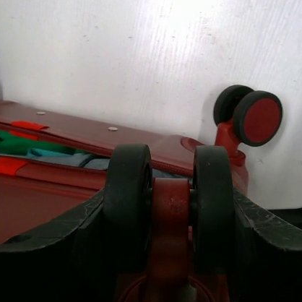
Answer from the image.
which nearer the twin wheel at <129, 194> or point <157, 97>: The twin wheel at <129, 194>.
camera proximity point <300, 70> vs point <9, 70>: Point <300, 70>.
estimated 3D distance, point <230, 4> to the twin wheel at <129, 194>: 26.5 cm.
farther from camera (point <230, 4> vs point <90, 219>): Point <230, 4>.
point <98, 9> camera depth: 33.7 cm.
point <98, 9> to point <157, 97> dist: 12.2 cm.
